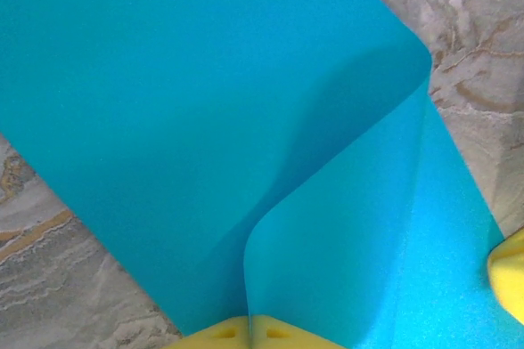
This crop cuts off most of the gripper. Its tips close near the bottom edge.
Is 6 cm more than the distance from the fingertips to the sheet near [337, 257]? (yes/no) Yes
